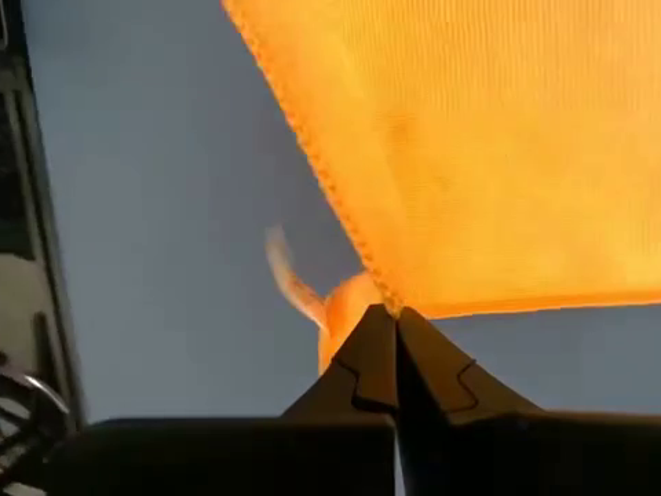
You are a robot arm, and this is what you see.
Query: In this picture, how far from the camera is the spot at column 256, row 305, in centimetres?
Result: 23.4 centimetres
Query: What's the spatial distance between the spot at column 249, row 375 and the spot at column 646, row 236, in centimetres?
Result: 19.8 centimetres
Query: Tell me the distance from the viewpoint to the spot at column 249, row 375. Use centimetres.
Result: 24.6 centimetres
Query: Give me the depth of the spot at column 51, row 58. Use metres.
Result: 0.234 metres
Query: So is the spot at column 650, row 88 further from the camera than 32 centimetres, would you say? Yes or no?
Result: no
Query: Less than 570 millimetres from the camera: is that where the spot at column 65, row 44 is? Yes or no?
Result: yes
